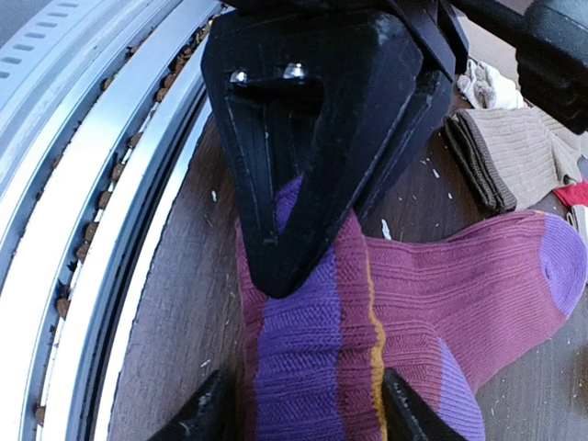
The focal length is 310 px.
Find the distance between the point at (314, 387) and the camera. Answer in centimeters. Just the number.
7.2
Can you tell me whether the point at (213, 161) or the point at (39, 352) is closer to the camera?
point at (39, 352)
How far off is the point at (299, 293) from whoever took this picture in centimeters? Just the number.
8.6
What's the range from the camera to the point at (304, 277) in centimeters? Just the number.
8.6
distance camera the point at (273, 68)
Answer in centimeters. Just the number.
7.3
